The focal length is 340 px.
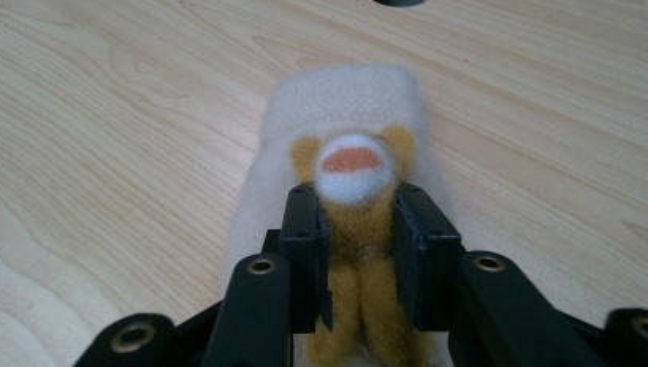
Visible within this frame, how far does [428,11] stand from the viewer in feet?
0.757

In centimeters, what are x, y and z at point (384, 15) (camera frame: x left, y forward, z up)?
(-4.0, 23.0, 11.3)

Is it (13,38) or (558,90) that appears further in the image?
(13,38)

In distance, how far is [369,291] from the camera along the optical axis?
0.306ft

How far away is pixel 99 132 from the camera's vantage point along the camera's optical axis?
0.185 metres

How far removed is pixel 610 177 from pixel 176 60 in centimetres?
24.4

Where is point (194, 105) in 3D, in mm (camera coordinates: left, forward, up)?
(73, 193, 44)

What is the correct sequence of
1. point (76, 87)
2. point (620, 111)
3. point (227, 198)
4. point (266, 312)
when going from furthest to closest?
point (76, 87) > point (620, 111) > point (227, 198) > point (266, 312)

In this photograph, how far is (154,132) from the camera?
7.22 inches

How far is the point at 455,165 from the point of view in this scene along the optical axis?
16.7 centimetres

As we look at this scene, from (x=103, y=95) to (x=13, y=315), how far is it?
4.84 inches

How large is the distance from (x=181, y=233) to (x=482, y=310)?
130mm

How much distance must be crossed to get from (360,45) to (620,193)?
0.514ft

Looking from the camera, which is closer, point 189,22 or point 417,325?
point 417,325

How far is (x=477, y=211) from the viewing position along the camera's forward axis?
0.154 m

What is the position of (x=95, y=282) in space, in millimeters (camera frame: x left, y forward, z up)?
(94, 141, -41)

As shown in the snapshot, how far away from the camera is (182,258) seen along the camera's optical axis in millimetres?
145

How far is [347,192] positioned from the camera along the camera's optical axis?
0.093 meters

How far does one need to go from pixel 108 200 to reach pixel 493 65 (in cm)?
22.0

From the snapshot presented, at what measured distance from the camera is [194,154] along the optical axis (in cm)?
17.5

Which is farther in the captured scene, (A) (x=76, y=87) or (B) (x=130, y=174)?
(A) (x=76, y=87)

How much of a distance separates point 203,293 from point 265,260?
81 mm

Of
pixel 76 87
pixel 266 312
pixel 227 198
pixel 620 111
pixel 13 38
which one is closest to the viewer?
pixel 266 312
